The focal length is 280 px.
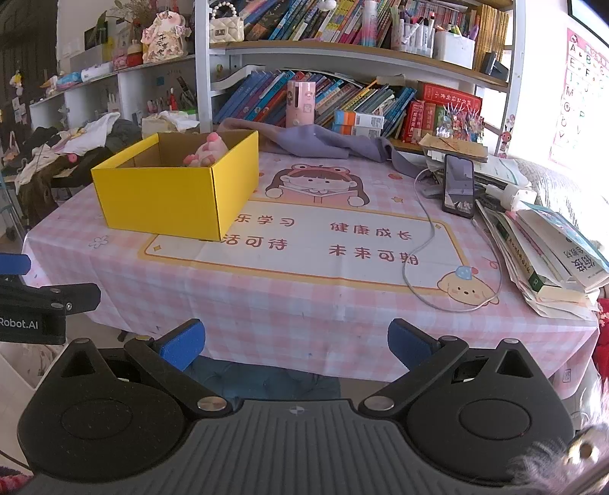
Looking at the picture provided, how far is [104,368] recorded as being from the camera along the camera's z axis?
2.39 inches

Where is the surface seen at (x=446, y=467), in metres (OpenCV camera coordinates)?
(0.027, 0.038, 0.034)

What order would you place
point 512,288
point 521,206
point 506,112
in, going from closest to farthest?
point 512,288 → point 521,206 → point 506,112

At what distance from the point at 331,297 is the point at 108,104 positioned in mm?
1240

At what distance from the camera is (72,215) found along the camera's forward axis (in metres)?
0.476

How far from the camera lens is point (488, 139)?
0.722 m

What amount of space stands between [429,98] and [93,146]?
1104 mm

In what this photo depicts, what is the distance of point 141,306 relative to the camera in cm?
41.8

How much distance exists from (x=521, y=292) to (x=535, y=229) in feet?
0.388

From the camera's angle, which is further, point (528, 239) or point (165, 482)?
point (528, 239)

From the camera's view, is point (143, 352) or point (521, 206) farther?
point (521, 206)

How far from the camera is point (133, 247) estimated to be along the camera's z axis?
0.396 meters

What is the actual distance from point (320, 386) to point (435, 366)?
93.4cm

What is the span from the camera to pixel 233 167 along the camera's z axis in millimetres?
420

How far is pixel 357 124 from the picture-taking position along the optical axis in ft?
2.470

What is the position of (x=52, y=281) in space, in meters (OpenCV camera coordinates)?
(-0.558, 0.065, 0.477)

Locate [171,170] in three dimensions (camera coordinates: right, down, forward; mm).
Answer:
(-165, -112, 348)

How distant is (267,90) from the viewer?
2.595 feet

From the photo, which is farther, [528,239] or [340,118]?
[340,118]

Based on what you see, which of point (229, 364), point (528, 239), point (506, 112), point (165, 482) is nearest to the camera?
point (165, 482)

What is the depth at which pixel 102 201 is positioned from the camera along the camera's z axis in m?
0.401

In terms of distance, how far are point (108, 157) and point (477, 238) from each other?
3.499ft

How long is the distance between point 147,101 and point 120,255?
0.876 m
